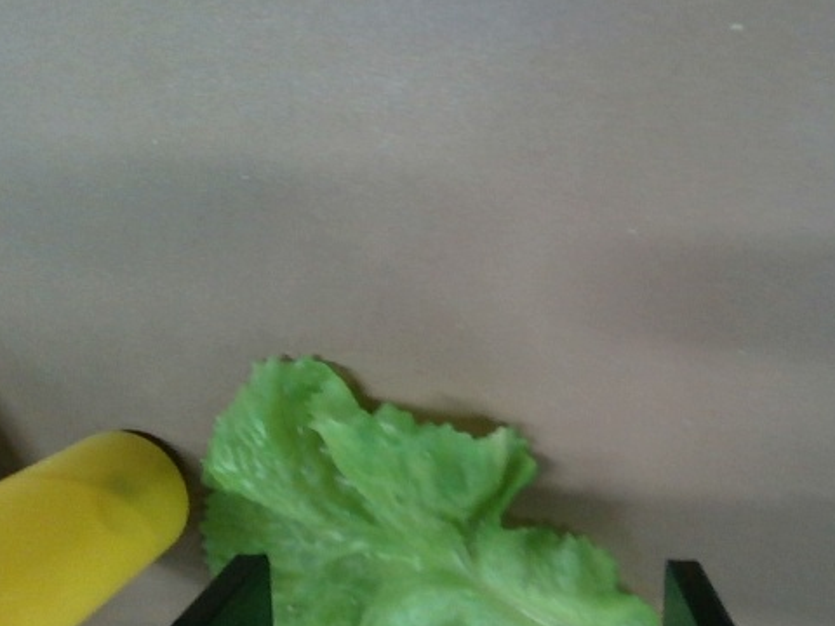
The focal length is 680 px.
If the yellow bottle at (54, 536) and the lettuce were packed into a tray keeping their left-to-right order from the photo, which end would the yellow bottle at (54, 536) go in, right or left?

Left

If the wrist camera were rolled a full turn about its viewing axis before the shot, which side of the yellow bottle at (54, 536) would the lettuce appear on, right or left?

Right

